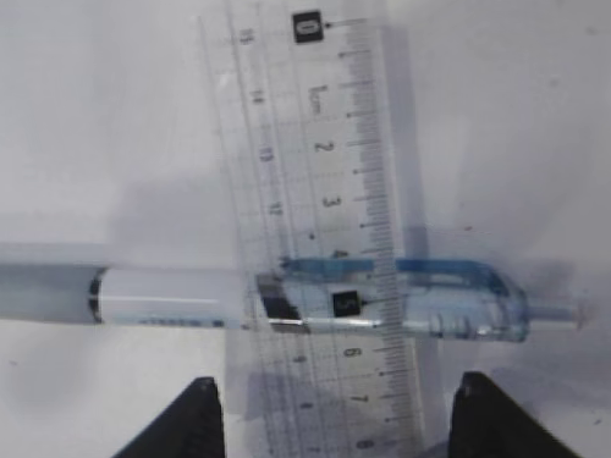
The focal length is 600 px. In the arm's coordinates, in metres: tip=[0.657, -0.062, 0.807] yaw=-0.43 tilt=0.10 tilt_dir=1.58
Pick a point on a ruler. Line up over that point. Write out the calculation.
Ruler: at (319, 277)
Where the gripper would land: (333, 381)
Error right in the picture ≈ -0.003 m
Error up in the picture ≈ 0.023 m
Picture right, in the arm's axes = (cos(yaw), sin(yaw)) = (cos(-0.43), sin(-0.43)) = (0.909, -0.417)
Picture up, in the arm's axes = (-sin(yaw), cos(yaw)) = (0.417, 0.909)
Move = error right × picture right + error up × picture up = -0.003 × (0.909, -0.417) + 0.023 × (0.417, 0.909) = (0.007, 0.022) m
New position = tip + move = (0.657, -0.062) + (0.007, 0.022) = (0.664, -0.040) m
Distance to move = √(0.007² + 0.022²) = 0.023 m
Lined up to begin with (within 0.02 m)? 0.023 ≥ 0.02, so no
